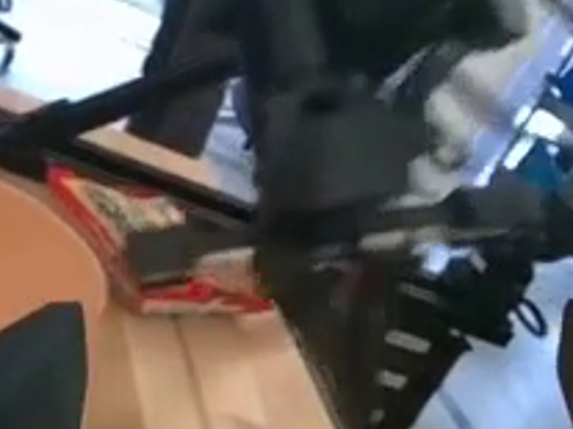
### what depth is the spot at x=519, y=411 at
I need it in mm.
3166mm from the camera.

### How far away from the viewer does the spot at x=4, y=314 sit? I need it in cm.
It's 44.8cm away.

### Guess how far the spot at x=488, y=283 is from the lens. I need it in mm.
About 863mm from the camera.

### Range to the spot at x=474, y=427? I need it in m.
Approximately 2.856m.

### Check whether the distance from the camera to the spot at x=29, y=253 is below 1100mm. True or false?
true

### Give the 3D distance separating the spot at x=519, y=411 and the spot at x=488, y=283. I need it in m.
It's about 2.463m.

